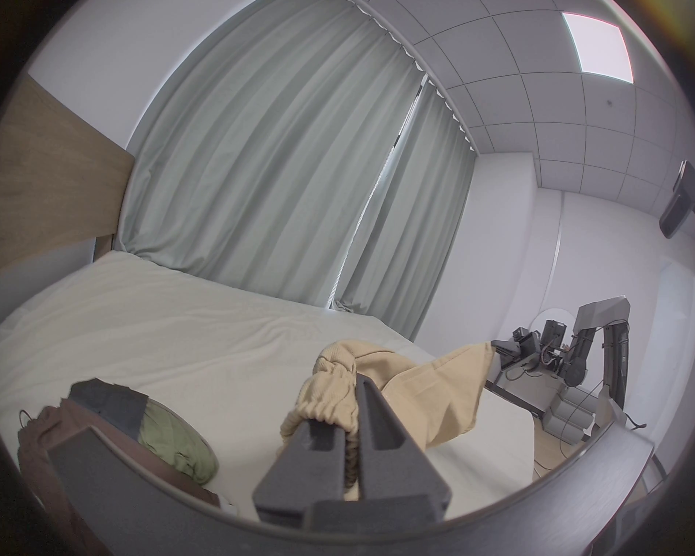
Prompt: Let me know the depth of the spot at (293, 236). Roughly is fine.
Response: About 114 centimeters

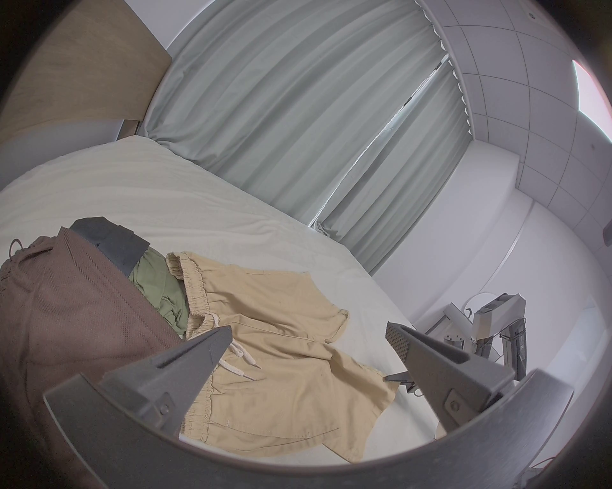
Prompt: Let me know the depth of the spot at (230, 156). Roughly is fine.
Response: About 92 centimeters

